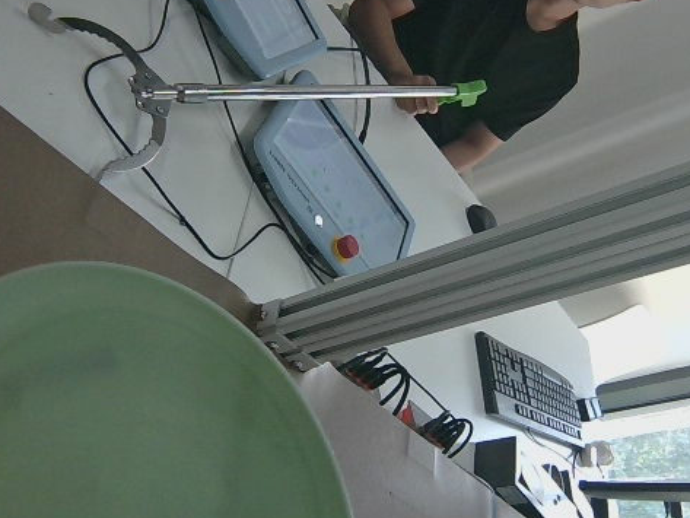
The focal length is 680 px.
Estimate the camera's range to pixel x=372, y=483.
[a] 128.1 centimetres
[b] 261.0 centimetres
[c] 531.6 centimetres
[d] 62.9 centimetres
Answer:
[d]
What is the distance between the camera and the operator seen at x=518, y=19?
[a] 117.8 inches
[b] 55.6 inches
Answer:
[b]
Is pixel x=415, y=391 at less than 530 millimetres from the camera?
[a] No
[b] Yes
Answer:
[a]
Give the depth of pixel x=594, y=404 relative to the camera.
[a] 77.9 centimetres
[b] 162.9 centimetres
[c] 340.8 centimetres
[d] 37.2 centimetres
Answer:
[b]
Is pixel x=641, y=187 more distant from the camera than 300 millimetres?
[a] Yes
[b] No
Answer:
[a]
